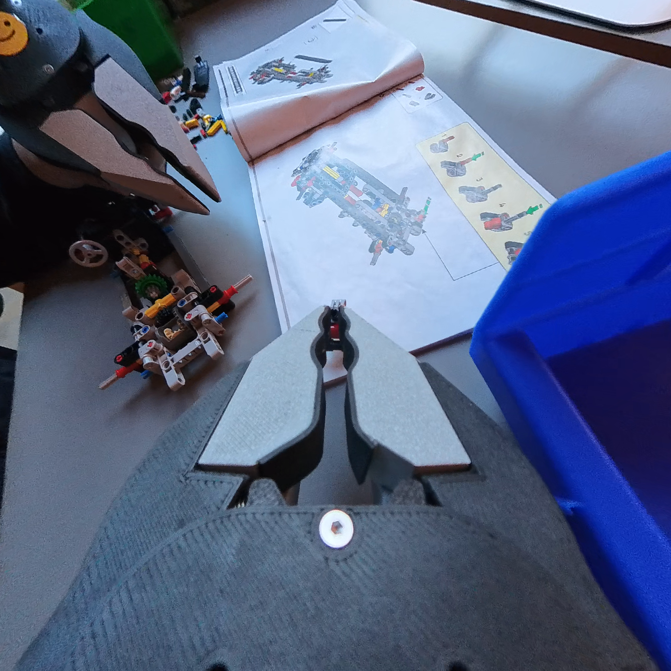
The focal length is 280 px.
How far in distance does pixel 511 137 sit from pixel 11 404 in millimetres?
483

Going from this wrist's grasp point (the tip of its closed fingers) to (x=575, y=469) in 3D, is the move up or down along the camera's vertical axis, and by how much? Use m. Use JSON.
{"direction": "down", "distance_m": 0.055}

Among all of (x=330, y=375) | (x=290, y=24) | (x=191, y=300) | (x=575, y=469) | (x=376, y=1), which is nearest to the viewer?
(x=575, y=469)

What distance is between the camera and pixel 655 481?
0.115m

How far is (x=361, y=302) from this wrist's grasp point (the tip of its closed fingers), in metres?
0.042

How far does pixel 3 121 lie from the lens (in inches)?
6.72

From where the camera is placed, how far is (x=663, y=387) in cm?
12.6

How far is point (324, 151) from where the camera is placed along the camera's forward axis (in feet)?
0.872

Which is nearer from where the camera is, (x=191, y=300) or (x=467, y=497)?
(x=467, y=497)

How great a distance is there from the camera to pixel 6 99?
0.548 ft

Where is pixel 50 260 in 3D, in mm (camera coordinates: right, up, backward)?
(-332, 87, -328)

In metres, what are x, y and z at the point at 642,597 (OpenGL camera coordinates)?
(0.080, -0.068, -0.073)

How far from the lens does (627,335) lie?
0.138 metres

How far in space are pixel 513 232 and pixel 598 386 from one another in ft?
0.330

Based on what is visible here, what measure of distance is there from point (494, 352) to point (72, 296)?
0.394 meters

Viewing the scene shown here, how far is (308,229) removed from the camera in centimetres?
23.2

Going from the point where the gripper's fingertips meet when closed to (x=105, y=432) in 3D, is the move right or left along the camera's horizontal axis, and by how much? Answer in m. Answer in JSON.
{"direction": "left", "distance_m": 0.174}

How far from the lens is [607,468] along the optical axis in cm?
8.5

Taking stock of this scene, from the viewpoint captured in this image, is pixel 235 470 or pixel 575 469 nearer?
pixel 235 470

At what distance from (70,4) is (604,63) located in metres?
0.816

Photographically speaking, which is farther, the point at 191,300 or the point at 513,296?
the point at 191,300

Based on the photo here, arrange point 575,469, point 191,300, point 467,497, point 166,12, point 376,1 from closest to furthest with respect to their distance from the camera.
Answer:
point 467,497
point 575,469
point 191,300
point 376,1
point 166,12

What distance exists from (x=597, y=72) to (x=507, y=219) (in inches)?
6.05

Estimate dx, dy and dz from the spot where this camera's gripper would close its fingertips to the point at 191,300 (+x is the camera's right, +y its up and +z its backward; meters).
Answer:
(-0.105, 0.011, -0.053)

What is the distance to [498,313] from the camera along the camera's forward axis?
0.332ft

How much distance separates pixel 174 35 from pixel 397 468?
786 millimetres

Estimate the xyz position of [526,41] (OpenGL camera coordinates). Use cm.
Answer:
(17.0, 26.1, -25.0)
